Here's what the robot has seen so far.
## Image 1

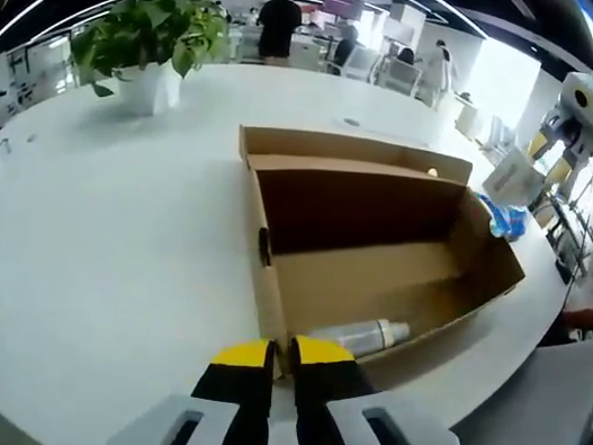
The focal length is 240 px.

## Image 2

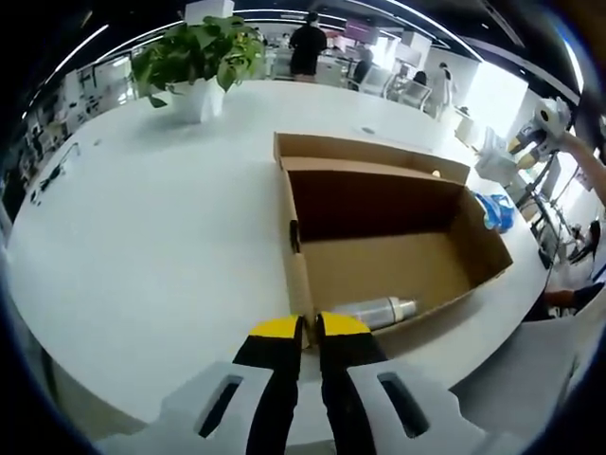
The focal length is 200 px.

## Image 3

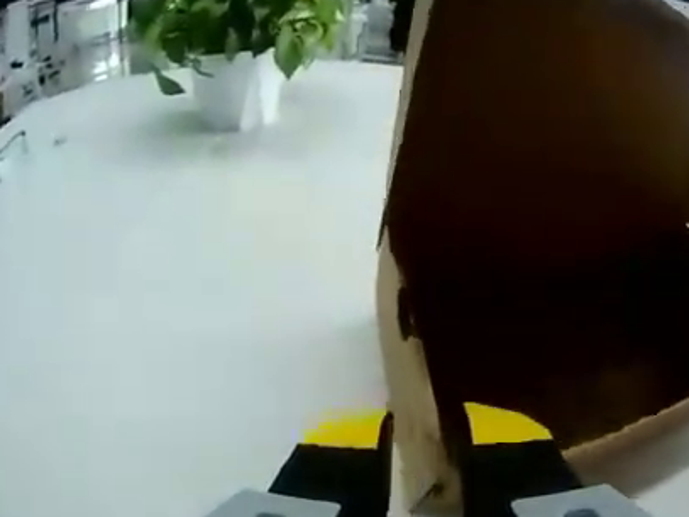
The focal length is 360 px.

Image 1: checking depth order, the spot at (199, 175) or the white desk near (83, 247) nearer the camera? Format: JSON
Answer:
{"result": "white desk near (83, 247)"}
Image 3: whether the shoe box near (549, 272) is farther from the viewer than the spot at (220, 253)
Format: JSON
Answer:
{"result": false}
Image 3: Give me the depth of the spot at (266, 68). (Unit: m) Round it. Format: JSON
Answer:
{"result_m": 0.48}
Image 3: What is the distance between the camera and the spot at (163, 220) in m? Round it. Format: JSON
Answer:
{"result_m": 0.35}
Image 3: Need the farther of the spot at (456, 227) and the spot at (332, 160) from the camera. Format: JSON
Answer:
{"result": "spot at (332, 160)"}
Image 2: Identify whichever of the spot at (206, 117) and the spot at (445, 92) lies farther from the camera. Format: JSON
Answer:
{"result": "spot at (445, 92)"}
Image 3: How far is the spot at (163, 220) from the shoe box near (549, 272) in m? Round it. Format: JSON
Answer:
{"result_m": 0.38}
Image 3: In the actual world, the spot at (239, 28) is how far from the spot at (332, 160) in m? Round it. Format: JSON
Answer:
{"result_m": 0.23}
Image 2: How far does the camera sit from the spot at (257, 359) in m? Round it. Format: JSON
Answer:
{"result_m": 0.07}
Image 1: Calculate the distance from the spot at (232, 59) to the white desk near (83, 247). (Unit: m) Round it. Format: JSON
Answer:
{"result_m": 3.18}
